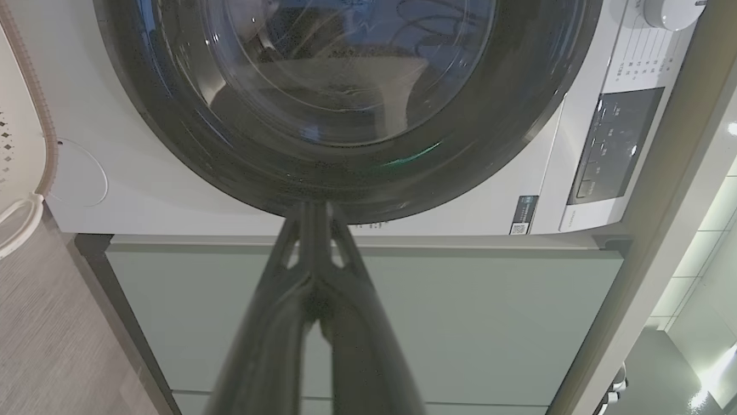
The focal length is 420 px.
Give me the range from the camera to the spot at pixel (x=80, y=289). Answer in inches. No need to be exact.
27

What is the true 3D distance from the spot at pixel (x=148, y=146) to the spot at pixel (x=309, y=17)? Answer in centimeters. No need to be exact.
26

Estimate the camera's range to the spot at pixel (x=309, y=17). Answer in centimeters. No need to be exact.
43

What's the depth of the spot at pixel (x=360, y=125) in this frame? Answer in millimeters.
490

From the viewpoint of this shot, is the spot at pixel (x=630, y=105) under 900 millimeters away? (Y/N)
Y.

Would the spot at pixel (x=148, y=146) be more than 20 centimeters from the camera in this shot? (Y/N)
Y.

